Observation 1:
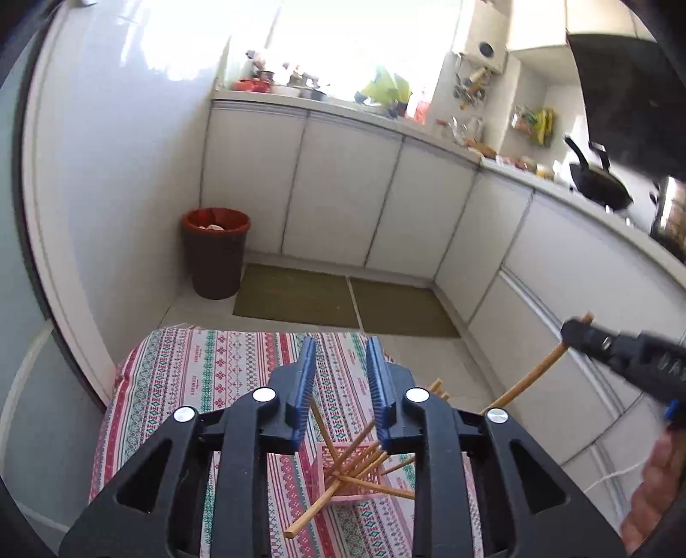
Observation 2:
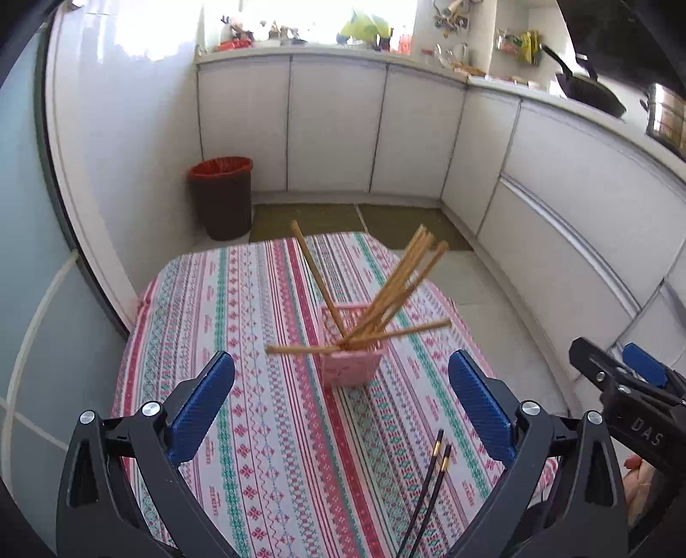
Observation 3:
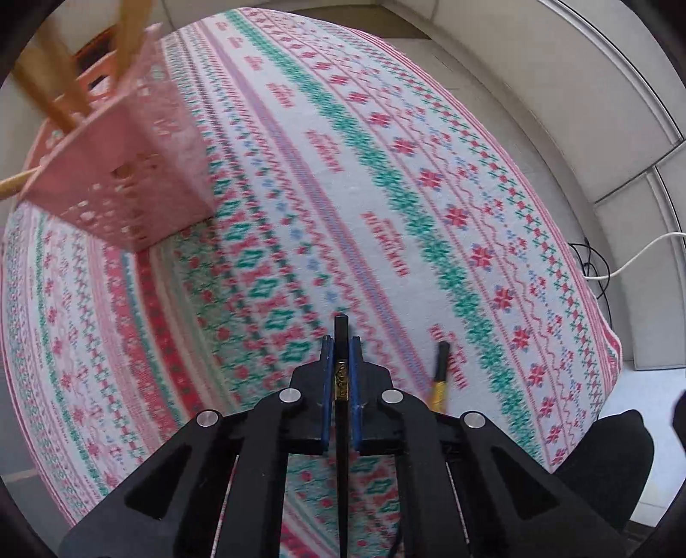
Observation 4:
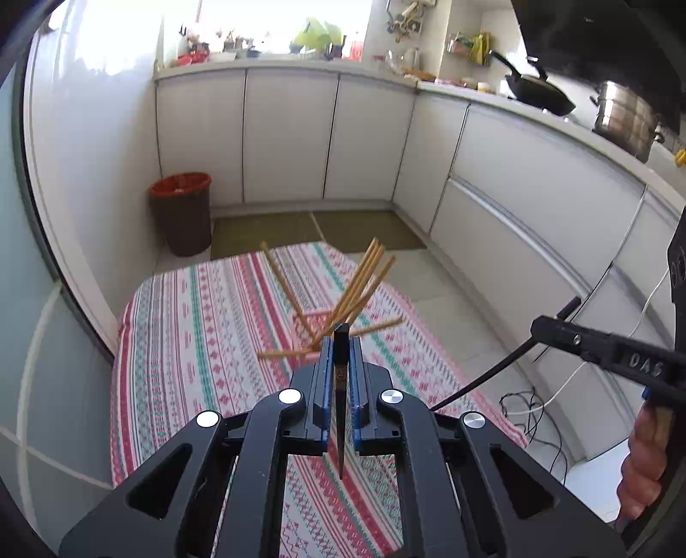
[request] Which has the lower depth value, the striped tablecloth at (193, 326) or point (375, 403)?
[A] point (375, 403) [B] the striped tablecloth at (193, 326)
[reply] A
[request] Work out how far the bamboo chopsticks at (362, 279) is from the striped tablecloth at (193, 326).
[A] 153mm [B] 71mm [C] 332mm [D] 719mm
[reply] C
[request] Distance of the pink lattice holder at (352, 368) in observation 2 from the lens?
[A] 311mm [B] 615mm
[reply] A
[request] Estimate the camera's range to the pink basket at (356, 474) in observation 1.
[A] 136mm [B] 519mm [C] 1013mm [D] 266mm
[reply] D
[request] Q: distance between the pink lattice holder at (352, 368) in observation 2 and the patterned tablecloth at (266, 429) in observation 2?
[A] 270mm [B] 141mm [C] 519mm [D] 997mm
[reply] B
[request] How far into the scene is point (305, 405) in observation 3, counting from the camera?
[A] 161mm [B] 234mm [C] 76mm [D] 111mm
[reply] C
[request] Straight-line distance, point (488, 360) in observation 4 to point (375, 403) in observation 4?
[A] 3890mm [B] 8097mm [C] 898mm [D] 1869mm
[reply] C
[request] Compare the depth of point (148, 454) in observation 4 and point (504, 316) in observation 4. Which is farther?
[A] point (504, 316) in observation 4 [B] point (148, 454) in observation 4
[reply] A
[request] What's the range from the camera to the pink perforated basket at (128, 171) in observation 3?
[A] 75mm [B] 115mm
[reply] A
